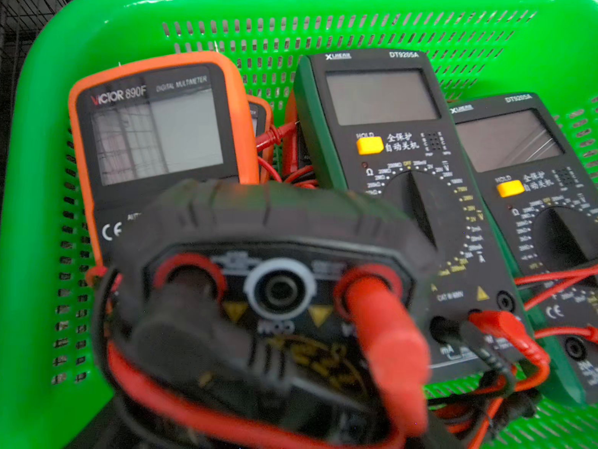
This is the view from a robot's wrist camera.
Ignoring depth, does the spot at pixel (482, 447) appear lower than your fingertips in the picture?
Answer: yes
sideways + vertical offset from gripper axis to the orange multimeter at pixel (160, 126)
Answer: left 4.7 cm, then up 7.1 cm
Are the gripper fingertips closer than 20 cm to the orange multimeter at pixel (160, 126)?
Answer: yes
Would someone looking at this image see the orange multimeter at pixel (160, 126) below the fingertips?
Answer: no
